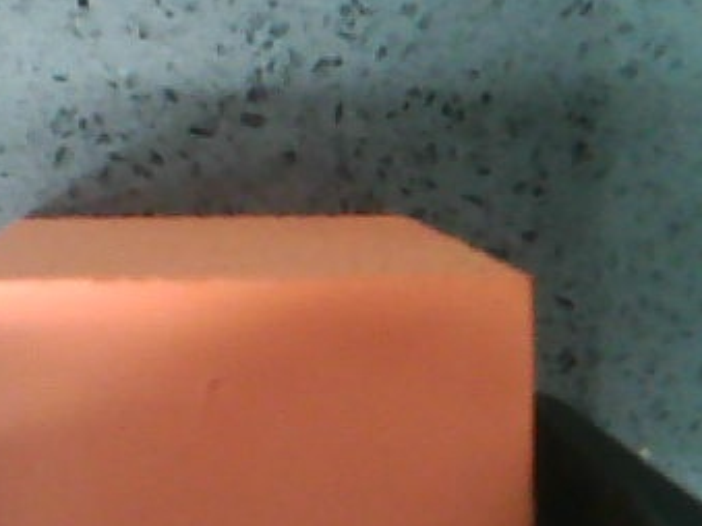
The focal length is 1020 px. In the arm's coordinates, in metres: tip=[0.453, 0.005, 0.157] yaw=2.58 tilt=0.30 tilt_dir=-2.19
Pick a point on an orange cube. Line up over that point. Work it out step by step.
Orange cube: pixel (237, 440)
Where the gripper would land: (226, 483)
Error right in the image ≈ 0.000 m
Error up in the image ≈ 0.009 m
Image right, in the arm's axes = (cos(yaw), sin(yaw)) = (cos(2.58), sin(2.58)) = (-0.846, 0.533)
Image up, in the arm's axes = (-sin(yaw), cos(yaw)) = (-0.533, -0.846)
Move = error right · image right + error up · image up = 0.000 · (-0.846, 0.533) + 0.009 · (-0.533, -0.846) = (-0.005, -0.008) m
Target = tip + move = (0.453, 0.005) + (-0.005, -0.008) = (0.448, -0.003) m
Length of the move = √((-0.005)² + (-0.008)²) = 0.009 m
Lined up already (within 0.02 m)? 0.009 < 0.02, so yes
